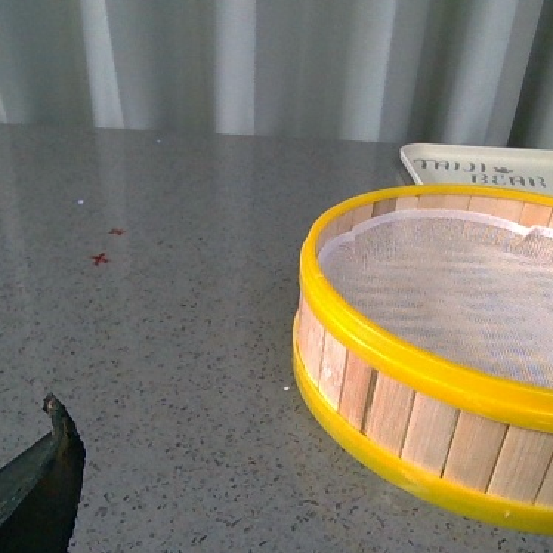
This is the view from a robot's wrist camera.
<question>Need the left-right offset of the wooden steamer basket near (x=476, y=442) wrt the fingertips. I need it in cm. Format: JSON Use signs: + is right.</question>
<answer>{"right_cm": 6.8}</answer>
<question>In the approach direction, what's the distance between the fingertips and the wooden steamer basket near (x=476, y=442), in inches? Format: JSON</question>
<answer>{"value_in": 3.5}</answer>
